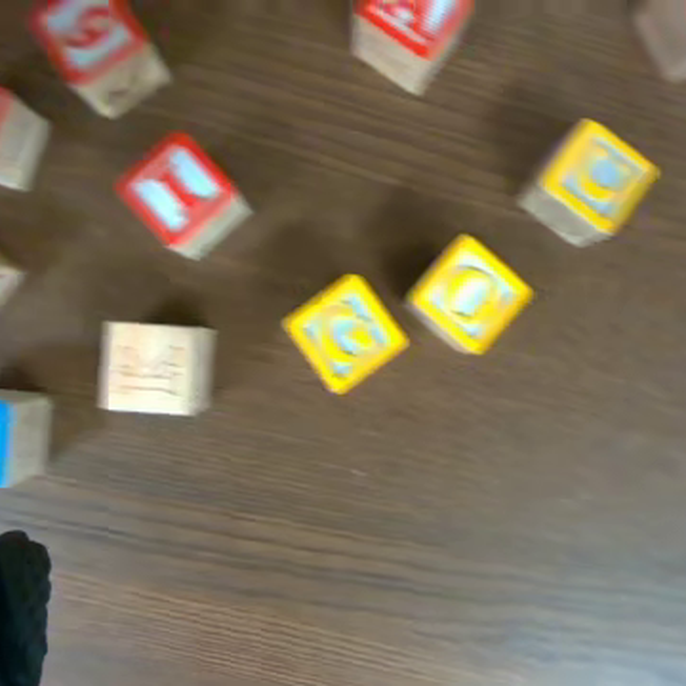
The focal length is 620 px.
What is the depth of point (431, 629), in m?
0.244
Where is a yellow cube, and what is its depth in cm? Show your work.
Location: (469, 296)
Opposite edges: (433, 266), (504, 327)
Apparent size = √((504 - 433)² + (327 - 266)²) = 94 px
Physical size ≈ 3.2 cm
Depth = focal length · physical size / apparent size = 620 · 3.2 / 94 = 21.1 cm
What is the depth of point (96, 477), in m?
0.241
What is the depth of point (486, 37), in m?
0.245
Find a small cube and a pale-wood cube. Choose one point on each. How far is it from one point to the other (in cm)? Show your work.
Small cube: pixel (595, 178), depth ≈ 21.5 cm
Pale-wood cube: pixel (155, 374), depth ≈ 21.1 cm
Gap across the image ≈ 16.6 cm
Depth gap = 21.5 - 21.1 = 0.4 cm
Distance = √(gap across the image² + depth gap²) = √(16.6² + 0.4²) = 16.6 cm
